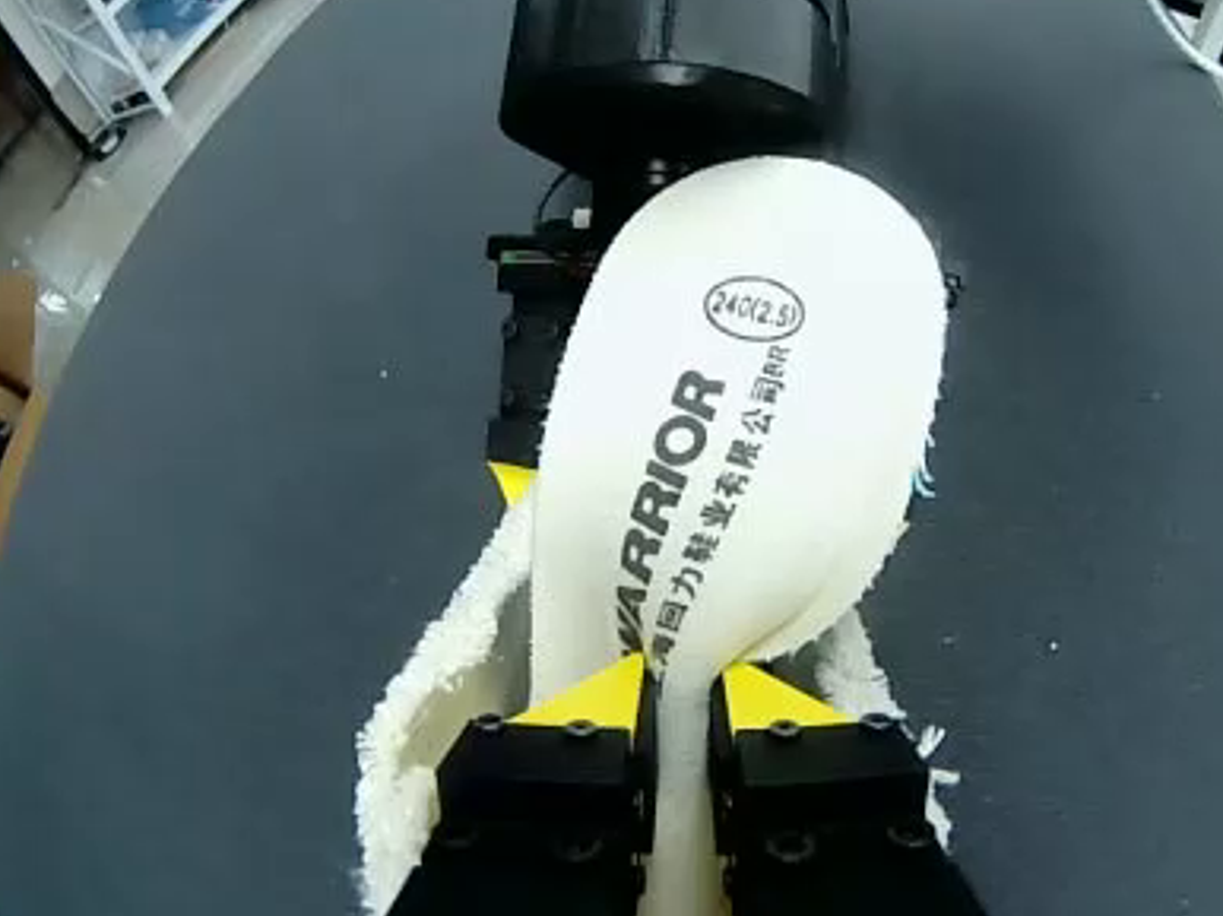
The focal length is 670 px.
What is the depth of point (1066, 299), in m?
0.225
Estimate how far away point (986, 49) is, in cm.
30.0
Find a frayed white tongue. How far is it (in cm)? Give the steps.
Pixel: (749, 378)
Edge pixels: (533, 550), (815, 634)
Size in pixels = sqrt((815 - 533)^2 + (634 - 550)^2) = 294 px
True size ≈ 4.5 cm
Depth = focal length * true size / size in pixels = 670 * 4.5 / 294 = 10.3 cm
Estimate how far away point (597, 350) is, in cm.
10.0
